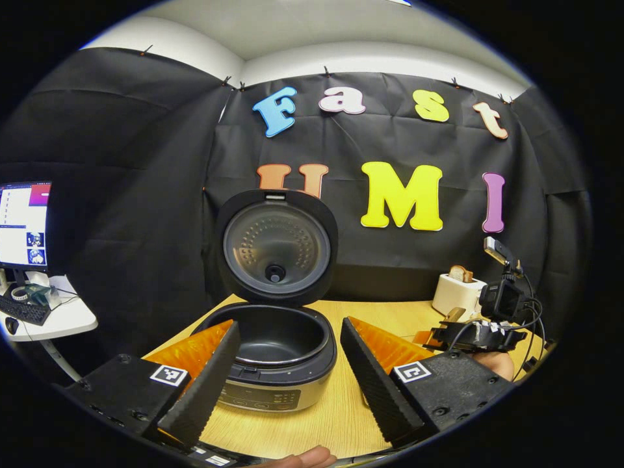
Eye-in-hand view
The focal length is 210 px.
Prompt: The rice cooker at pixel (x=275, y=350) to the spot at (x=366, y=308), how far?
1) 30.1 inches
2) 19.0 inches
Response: 2

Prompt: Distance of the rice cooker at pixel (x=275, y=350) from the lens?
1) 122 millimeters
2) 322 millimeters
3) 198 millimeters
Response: 2

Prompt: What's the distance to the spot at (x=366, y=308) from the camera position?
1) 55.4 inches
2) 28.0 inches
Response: 2

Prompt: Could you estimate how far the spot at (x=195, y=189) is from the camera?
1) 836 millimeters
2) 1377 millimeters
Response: 1

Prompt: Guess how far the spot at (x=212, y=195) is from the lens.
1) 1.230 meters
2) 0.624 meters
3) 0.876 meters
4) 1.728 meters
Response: 3

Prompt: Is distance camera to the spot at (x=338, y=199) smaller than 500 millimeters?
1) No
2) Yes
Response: 1

